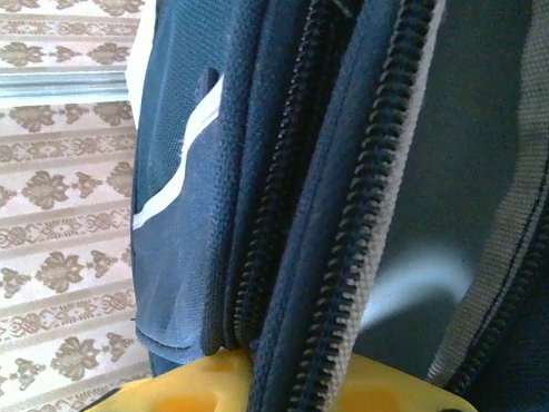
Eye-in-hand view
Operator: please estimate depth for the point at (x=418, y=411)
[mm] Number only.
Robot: 64
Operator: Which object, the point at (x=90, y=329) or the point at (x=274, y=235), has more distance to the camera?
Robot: point at (x=90, y=329)
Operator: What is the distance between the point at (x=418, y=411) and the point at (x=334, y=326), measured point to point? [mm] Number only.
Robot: 19
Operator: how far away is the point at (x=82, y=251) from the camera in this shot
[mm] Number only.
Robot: 733
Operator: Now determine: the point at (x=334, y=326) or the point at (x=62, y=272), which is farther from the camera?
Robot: point at (x=62, y=272)
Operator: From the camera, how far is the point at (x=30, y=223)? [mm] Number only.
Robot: 706
